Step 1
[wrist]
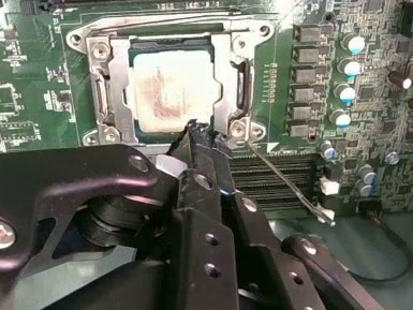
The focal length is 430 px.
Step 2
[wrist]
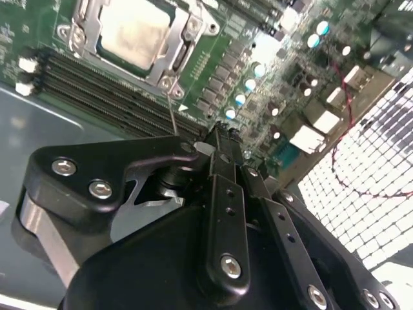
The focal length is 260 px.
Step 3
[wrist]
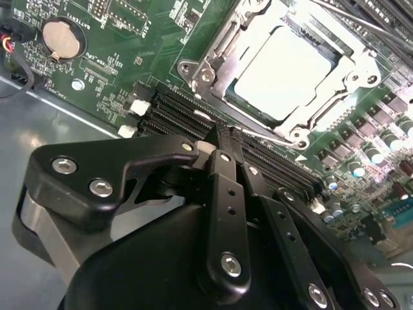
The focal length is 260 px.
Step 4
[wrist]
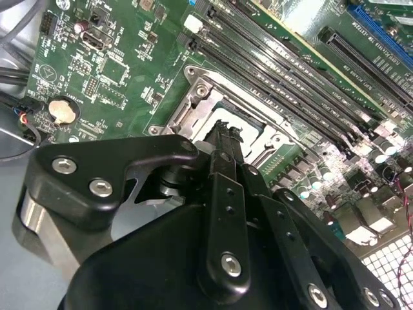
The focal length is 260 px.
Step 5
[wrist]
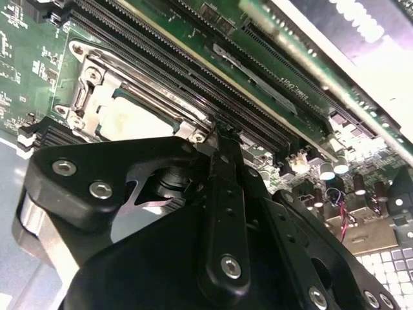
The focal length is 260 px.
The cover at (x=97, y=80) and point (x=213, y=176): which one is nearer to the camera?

Point (x=213, y=176).

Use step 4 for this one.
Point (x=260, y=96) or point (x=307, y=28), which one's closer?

Point (x=307, y=28).

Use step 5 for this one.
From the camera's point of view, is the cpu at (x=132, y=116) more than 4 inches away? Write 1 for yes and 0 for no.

1

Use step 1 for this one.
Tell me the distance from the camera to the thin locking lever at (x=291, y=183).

About 10.1 inches.

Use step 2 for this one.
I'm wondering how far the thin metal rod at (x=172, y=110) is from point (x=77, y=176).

About 6.0 inches.

